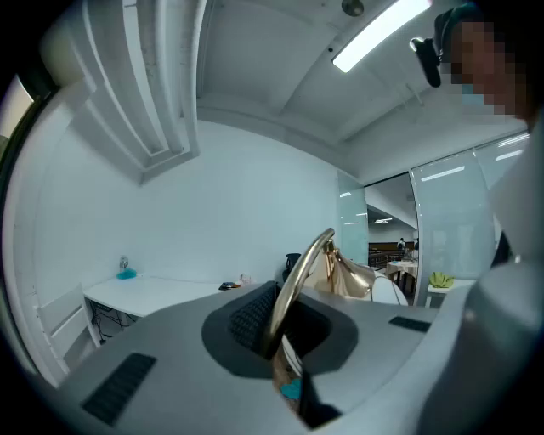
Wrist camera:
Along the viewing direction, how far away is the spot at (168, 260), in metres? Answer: 0.925 m
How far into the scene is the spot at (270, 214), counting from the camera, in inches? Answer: 54.9 in
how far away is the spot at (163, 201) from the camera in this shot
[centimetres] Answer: 97.0 cm
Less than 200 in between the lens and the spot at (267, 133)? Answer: yes
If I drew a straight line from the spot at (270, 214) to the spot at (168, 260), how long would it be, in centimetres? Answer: 109.9 cm
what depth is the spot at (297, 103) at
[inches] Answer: 69.8 in
